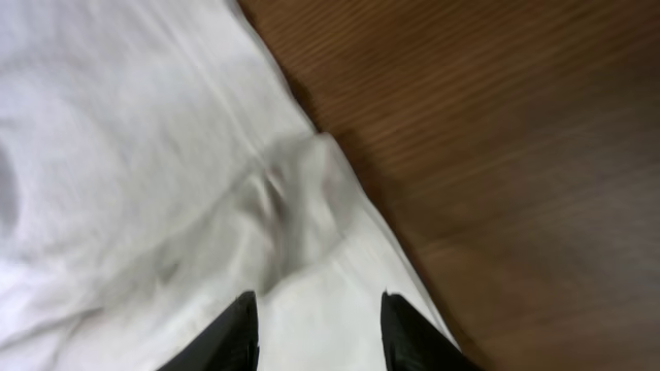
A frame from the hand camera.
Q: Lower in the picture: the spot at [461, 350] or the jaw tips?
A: the spot at [461, 350]
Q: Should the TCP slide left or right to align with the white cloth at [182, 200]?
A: left
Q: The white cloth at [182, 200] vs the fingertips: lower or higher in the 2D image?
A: higher
